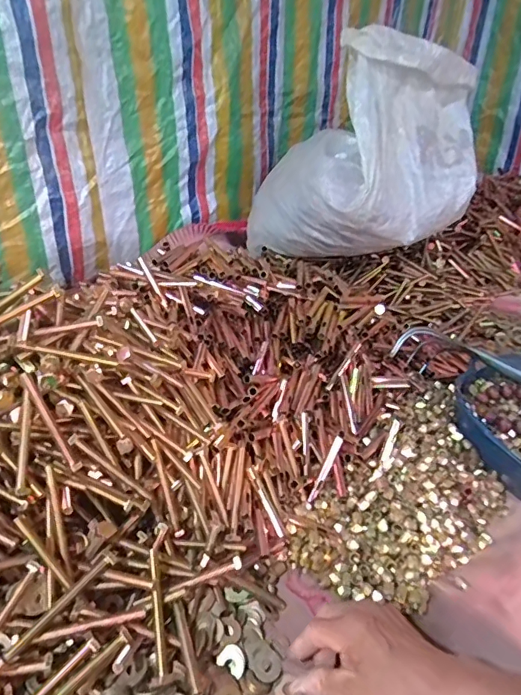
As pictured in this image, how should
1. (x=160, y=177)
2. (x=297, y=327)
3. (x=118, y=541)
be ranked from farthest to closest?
(x=160, y=177) > (x=297, y=327) > (x=118, y=541)

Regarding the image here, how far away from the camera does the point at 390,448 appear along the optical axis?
1.964 ft

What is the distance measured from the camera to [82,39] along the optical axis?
827mm

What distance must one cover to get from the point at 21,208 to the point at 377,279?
724 millimetres

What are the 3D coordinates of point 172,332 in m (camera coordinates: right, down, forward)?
(-0.112, -0.019, 0.603)

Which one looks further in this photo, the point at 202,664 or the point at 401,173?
the point at 401,173

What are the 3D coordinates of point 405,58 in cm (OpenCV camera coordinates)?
(24.7, -49.4, 81.2)

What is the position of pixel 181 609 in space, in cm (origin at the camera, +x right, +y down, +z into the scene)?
(-7.3, 24.0, 43.4)

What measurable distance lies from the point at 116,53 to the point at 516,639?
1.075 meters

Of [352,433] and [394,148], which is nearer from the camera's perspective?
[352,433]

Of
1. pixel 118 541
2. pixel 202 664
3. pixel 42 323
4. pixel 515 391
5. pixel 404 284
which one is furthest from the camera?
pixel 404 284

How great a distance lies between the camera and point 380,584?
1.595 feet

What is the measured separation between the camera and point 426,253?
1.066 metres

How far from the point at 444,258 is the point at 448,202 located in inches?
7.38

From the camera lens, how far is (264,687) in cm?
41.6

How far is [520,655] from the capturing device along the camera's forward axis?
44.6cm

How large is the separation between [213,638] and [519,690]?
0.807 ft

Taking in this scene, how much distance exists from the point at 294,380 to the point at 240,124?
2.427 ft

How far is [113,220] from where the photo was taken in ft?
3.406

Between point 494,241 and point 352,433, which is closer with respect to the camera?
point 352,433

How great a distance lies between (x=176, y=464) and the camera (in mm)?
514

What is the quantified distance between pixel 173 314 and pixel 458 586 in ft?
1.568

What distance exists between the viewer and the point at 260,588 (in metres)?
0.483
